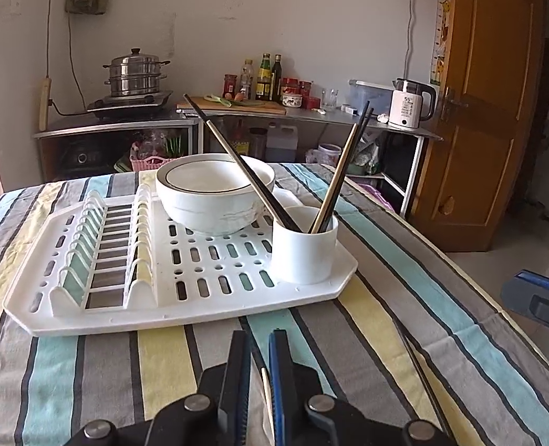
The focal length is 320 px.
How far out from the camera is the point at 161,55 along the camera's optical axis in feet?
4.77

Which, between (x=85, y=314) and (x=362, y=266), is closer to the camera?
(x=85, y=314)

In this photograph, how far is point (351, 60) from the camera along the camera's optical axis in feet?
5.25

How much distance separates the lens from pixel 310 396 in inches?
3.11

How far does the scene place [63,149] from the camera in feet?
4.20

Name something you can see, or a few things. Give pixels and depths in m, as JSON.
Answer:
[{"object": "white drying rack", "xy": [183, 294], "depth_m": 0.311}, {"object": "white bowl", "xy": [214, 199], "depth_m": 0.353}, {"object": "white cup", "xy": [304, 247], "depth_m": 0.314}]

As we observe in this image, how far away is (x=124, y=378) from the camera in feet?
0.71

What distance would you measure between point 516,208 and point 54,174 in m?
3.91

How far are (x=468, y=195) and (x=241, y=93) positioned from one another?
140.6 cm

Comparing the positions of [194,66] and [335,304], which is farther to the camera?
[194,66]

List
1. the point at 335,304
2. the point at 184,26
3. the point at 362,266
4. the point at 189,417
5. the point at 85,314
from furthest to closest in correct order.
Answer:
the point at 184,26, the point at 362,266, the point at 335,304, the point at 85,314, the point at 189,417

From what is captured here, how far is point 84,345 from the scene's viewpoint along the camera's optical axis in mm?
238

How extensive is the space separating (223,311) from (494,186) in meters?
2.05

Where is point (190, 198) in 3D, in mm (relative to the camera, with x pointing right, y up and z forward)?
(-92, 28, 351)

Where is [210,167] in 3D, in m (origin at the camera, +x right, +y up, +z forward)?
(-0.091, 0.080, 0.456)

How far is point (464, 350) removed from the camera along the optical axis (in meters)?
0.28

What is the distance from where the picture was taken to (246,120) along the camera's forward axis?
62.45 inches

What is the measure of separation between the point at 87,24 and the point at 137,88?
61.2 cm
